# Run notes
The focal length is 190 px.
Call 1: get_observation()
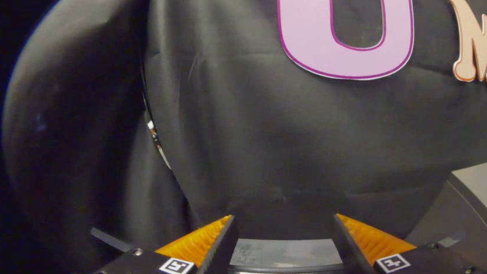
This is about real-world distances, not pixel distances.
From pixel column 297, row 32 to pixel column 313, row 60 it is 2.1 inches.
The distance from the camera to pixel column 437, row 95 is 7.3 inches.
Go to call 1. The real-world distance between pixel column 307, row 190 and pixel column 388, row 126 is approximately 7.8 inches.
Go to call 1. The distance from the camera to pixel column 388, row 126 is 9.6 inches.
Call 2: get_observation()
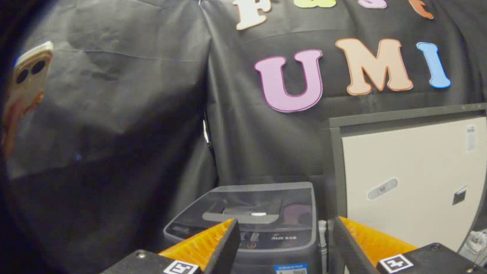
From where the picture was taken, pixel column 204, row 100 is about 19.4 inches away.
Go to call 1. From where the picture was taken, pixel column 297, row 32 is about 8.6 inches away.
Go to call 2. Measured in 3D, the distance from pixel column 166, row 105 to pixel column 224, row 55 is 7.9 inches.
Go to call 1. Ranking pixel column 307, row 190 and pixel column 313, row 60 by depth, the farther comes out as pixel column 307, row 190.
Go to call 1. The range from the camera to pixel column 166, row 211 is 13.1 inches.
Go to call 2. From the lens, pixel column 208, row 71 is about 18.8 inches away.
